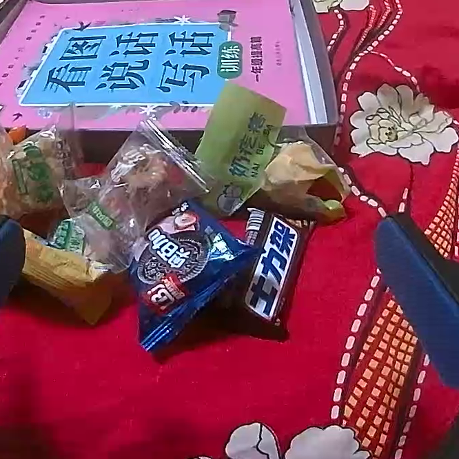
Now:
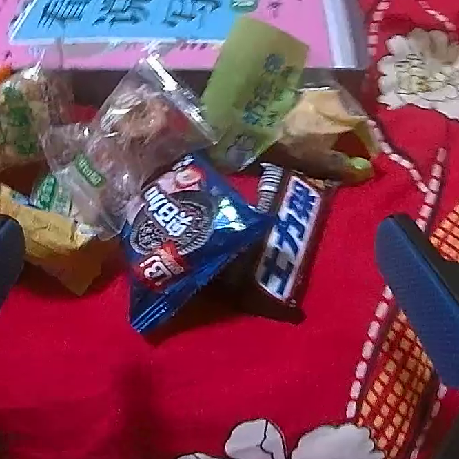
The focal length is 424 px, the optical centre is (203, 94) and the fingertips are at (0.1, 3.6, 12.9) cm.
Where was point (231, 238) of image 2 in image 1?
[224, 267]
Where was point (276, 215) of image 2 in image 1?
[261, 248]
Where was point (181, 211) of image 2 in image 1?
[180, 248]
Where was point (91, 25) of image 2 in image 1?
[94, 90]
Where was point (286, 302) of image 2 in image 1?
[272, 321]
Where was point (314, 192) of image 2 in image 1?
[293, 230]
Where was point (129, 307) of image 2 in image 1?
[138, 328]
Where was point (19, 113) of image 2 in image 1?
[38, 167]
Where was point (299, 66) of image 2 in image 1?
[278, 125]
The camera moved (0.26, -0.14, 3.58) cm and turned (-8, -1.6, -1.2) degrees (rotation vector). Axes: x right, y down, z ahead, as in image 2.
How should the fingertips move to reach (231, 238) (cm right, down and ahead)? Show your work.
Match in image 1: (224, 267)
Lens distortion: too large to triangulate
Depth ≈ 14.8 cm
Right of the camera ≈ 1.1 cm
Down from the camera ≈ 5.2 cm
From the fingertips = (right, down, depth) - fingertips = (1.1, 5.2, 14.8) - (0.1, 3.6, 12.9) = (1.0, 1.6, 1.9) cm
Between the fingers? no
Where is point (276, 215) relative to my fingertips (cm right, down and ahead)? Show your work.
Match in image 1: (261, 248)
Lens distortion: too large to triangulate
Depth ≈ 17.2 cm
Right of the camera ≈ 3.1 cm
Down from the camera ≈ 5.1 cm
From the fingertips = (right, down, depth) - fingertips = (3.1, 5.1, 17.2) - (0.1, 3.6, 12.9) = (3.0, 1.5, 4.3) cm
Between the fingers? no
